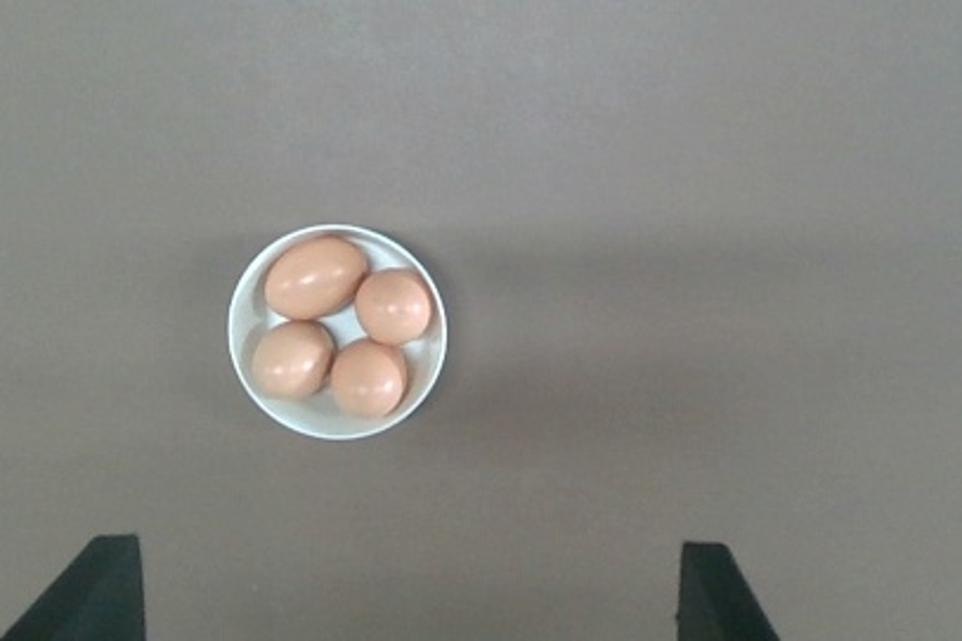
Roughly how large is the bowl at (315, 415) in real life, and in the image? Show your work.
Physical size ≈ 11.9 cm
Endpoints: (230, 332), (445, 332)
Size in pixels = 445 − 230 = 215 px
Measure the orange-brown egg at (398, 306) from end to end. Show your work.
Physical size ≈ 4.2 cm
Endpoints: (355, 306), (431, 306)
Size in pixels = 431 − 355 = 76 px
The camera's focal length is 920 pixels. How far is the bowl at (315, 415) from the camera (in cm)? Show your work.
Depth = focal length × physical size / size in pixels = 920 × 11.9 / 215 = 50.9 cm
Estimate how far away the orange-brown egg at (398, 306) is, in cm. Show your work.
Depth = focal length × physical size / size in pixels = 920 × 4.2 / 76 = 50.8 cm
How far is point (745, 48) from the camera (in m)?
0.520
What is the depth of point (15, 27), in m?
0.524
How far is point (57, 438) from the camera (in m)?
0.551
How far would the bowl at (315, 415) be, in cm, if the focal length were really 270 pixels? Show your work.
Depth = focal length × physical size / size in pixels = 270 × 11.9 / 215 = 14.9 cm
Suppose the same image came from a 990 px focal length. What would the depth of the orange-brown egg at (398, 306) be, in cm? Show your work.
Depth = focal length × physical size / size in pixels = 990 × 4.2 / 76 = 54.7 cm
